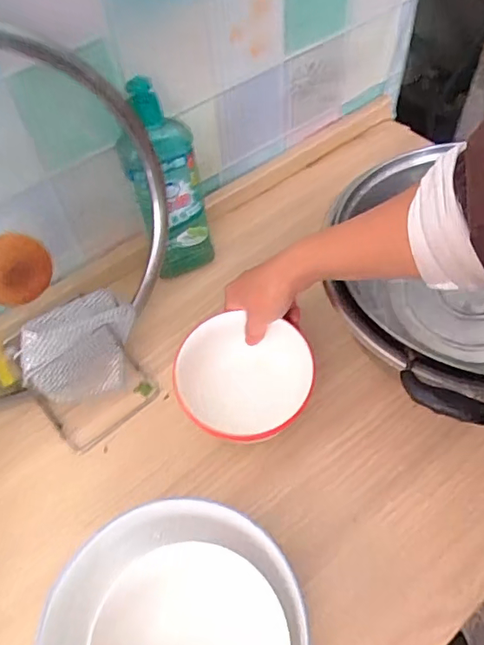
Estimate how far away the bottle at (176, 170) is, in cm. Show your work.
Edges: (132, 78), (196, 269)
Actual size ≈ 20.8 cm
Apparent size = √((196 - 132)² + (269 - 78)²) = 201 px
Focal length ≈ 510 px
Depth = focal length · actual size / apparent size = 510 · 20.8 / 201 = 52.8 cm
